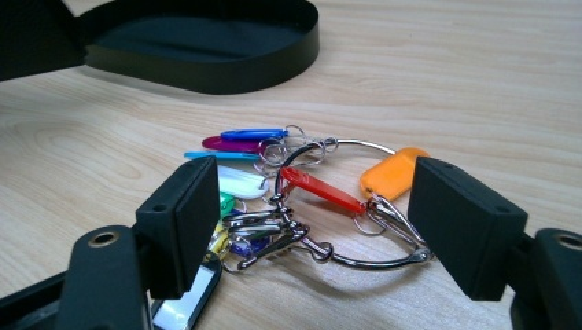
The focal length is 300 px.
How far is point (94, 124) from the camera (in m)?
0.240
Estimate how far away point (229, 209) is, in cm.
15.9
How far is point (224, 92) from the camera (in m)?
0.251
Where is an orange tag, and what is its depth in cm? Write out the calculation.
Position in the image: (386, 180)
Edges: (385, 159), (406, 190)
Apparent size = sqrt((406 - 385)**2 + (190 - 159)**2) = 37 px
Real size ~ 2.1 cm
Depth = focal length * real size / apparent size = 300 * 2.1 / 37 = 17.0 cm
